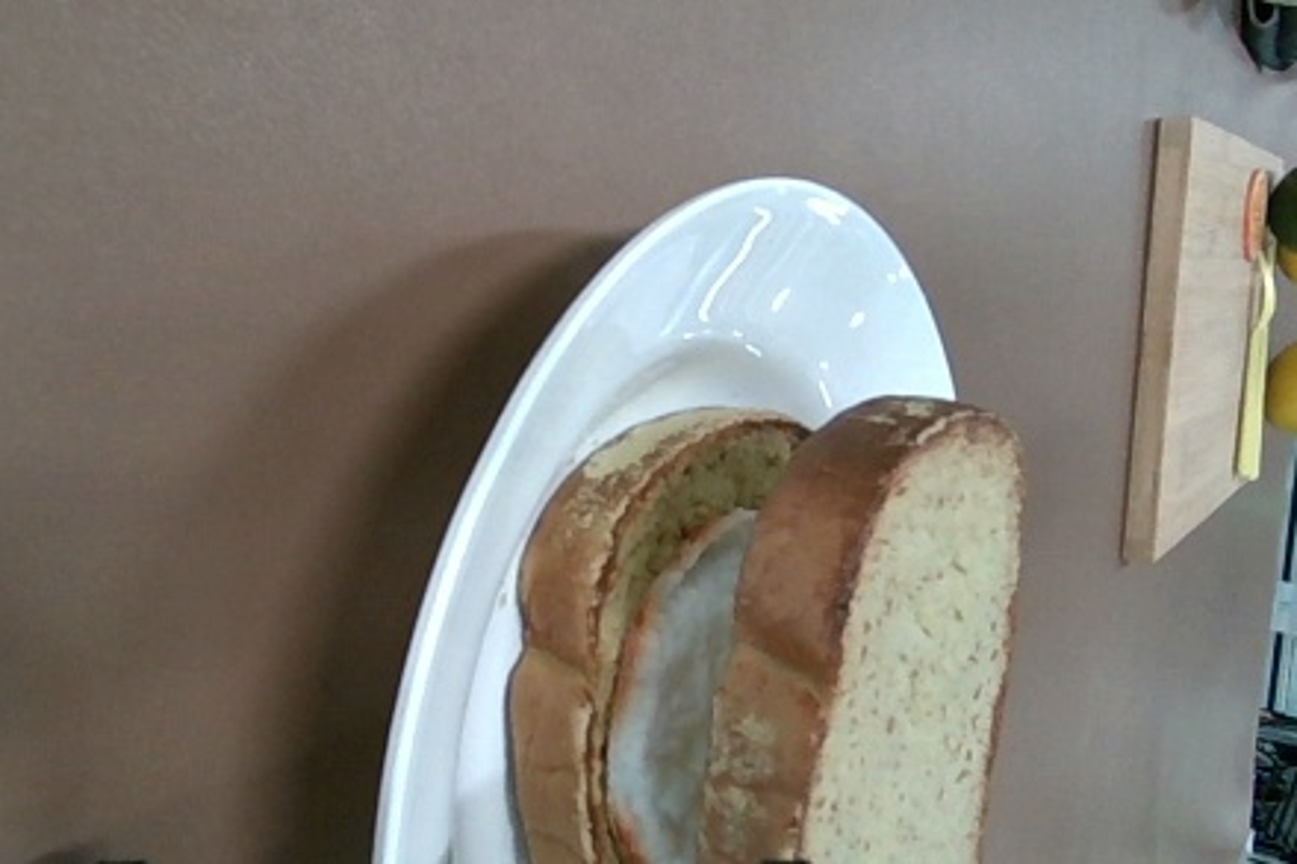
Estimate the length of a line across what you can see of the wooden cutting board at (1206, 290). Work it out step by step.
Real size ≈ 23.2 cm
Opposite edges: (1185, 531), (1220, 131)
Size in the image = √((1220 - 1185)² + (531 - 131)²) = 402 px
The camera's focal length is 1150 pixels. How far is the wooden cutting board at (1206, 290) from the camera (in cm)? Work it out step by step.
Distance = focal length · real size / size in the image = 1150 · 23.2 / 402 = 66.4 cm
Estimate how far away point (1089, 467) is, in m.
0.550
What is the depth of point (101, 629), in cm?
15.5
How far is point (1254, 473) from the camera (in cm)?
83.4
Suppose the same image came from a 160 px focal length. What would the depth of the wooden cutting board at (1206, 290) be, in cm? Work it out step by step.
Distance = focal length · real size / size in the image = 160 · 23.2 / 402 = 9.2 cm
